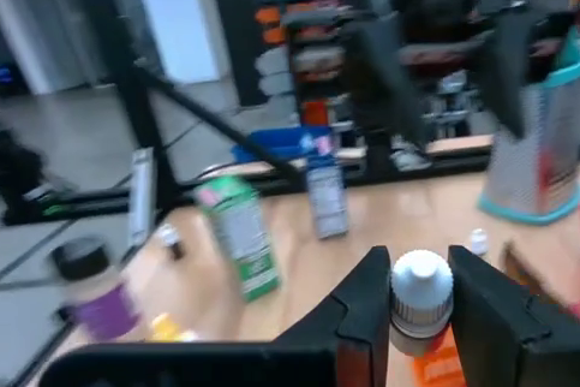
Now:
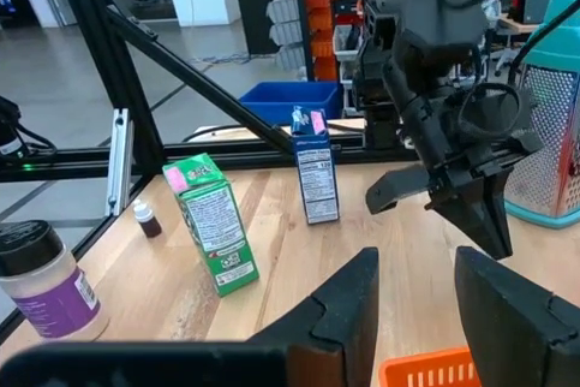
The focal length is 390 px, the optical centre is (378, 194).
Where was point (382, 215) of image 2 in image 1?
[385, 227]
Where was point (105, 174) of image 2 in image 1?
[125, 210]
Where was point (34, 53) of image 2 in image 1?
[28, 118]
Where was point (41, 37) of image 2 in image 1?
[33, 104]
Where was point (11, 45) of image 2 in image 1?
[6, 111]
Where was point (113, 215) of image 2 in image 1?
[137, 245]
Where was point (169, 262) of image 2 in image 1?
[196, 279]
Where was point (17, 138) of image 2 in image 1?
[43, 184]
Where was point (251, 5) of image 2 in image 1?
[242, 60]
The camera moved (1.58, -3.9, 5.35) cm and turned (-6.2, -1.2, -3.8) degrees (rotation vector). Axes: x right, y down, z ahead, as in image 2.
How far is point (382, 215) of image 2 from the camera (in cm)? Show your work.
Same point in image 1: (385, 227)
Lens distortion: small
Without the rotation = (385, 227) rotated by (6.2, 1.2, 3.8) degrees = (392, 185)
Parallax in y = 185 − 215 = -30 px
Pixels from centre = 185 − 194 = -9 px
Depth = (focal length × move down − pixels from centre × move ahead) ÷ parallax = (390 × (-3.9) − (-9) × 5.35) ÷ (-30) = (-1521 − (-48.15)) ÷ (-30) = -1472.85 ÷ (-30) = 49.1 cm
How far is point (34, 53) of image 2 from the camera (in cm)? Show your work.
Same point in image 1: (28, 118)
Lens distortion: small
Without the rotation = (28, 118) rotated by (6.2, 1.2, 3.8) degrees = (39, 52)
Parallax in x = 39 − 34 = 5 px, too small to triangulate
Depth by eye ≈ 469.4 cm
